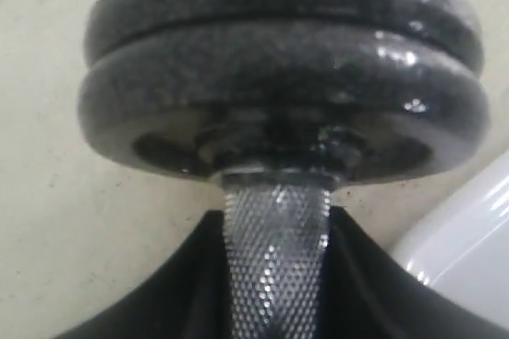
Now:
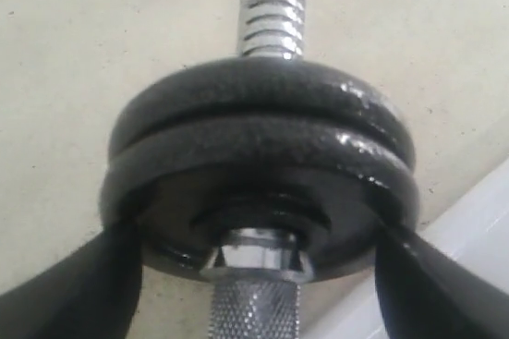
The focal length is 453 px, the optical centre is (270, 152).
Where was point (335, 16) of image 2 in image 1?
out of view
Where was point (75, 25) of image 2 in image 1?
out of view
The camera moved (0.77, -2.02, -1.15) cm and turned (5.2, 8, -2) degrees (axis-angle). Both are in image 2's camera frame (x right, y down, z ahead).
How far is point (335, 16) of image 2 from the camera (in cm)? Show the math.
In image 1: out of view, so can't triangulate
Depth ≈ 22.6 cm
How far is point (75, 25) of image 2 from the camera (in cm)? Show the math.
In image 1: out of view, so can't triangulate
Depth ≈ 21.3 cm
